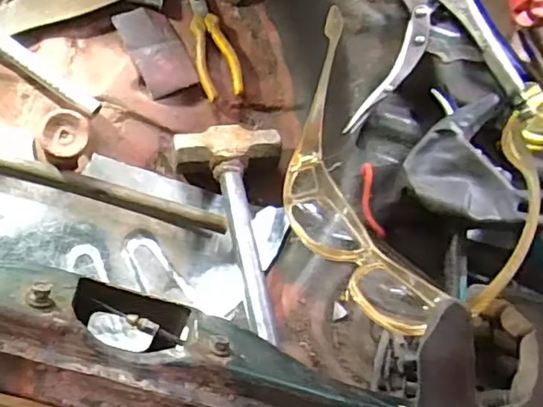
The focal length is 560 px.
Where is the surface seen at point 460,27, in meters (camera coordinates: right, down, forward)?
(0.191, -0.184, 0.664)

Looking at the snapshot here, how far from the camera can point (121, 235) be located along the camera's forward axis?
2.127ft

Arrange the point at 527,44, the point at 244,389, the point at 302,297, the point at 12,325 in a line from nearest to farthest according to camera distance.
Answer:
the point at 12,325
the point at 244,389
the point at 302,297
the point at 527,44

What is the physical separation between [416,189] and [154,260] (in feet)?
0.97

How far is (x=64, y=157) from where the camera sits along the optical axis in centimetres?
59.4

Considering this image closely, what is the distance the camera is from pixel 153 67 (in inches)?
27.35

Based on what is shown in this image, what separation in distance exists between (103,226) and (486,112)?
429 mm

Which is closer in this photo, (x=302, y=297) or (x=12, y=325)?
(x=12, y=325)

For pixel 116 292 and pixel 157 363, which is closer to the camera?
pixel 157 363

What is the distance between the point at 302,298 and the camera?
0.59m

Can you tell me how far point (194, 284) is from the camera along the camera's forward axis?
668 mm

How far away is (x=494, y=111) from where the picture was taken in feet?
2.14

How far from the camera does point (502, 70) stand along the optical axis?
63.7 centimetres

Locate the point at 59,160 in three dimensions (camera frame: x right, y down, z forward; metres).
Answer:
(-0.241, -0.050, 0.604)

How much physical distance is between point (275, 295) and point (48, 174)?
0.28 metres

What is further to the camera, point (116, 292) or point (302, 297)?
point (302, 297)

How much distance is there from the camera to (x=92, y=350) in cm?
28.7

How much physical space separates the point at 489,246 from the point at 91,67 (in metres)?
0.49

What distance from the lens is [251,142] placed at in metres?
0.68

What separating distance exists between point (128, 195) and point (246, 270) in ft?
0.52

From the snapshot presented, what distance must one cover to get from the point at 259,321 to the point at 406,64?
1.020 ft

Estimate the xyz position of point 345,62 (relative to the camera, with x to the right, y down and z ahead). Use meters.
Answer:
(0.075, -0.154, 0.659)

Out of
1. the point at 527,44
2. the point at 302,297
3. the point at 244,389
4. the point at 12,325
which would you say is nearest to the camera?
the point at 12,325
